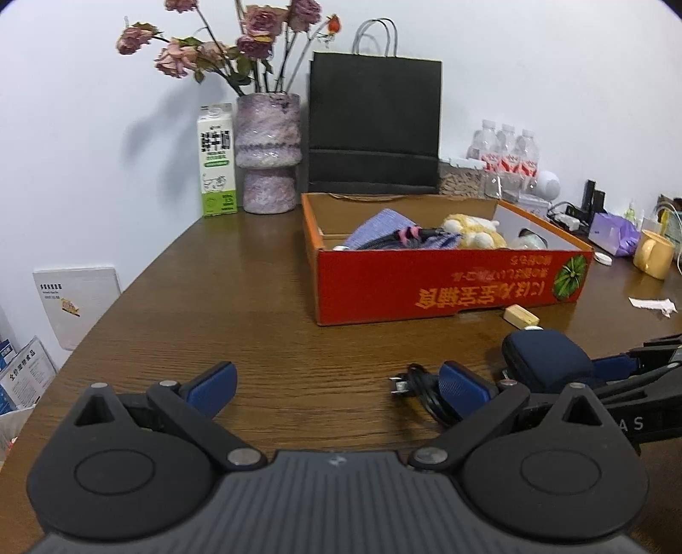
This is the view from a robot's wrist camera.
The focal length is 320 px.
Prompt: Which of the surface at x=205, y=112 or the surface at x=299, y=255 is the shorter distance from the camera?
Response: the surface at x=299, y=255

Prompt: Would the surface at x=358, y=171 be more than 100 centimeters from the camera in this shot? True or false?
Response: false

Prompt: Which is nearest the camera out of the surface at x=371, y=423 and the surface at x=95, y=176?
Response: It looks like the surface at x=371, y=423 is nearer.

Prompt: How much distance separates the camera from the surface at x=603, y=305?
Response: Depth: 31.6 centimeters.

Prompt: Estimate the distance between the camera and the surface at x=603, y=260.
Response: About 45.2 centimeters.

